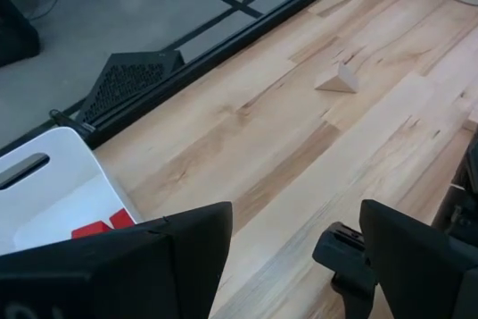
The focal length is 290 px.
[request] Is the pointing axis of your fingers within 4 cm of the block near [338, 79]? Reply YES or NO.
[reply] NO
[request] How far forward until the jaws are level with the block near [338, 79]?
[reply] ~29.8 cm
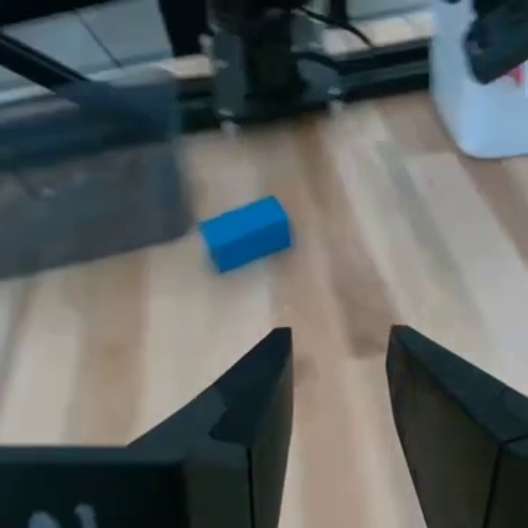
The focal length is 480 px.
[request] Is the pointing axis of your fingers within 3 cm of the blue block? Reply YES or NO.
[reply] NO
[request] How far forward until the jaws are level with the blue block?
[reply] ~22.7 cm
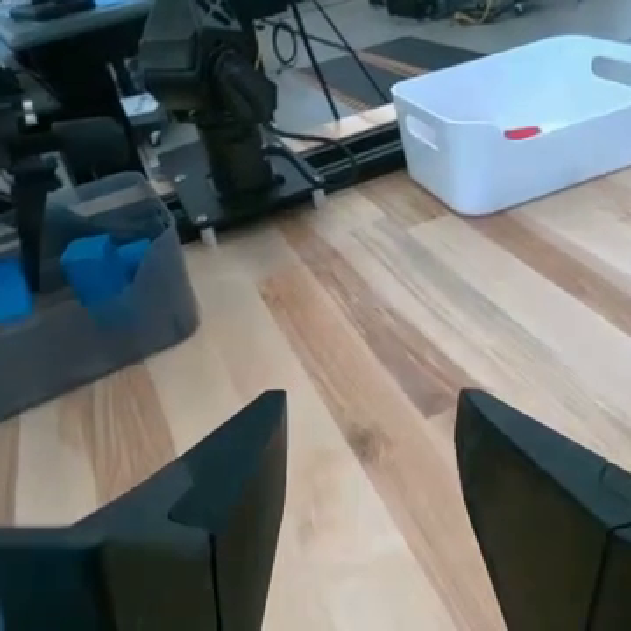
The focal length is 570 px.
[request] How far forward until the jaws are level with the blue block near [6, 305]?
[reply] ~24.6 cm
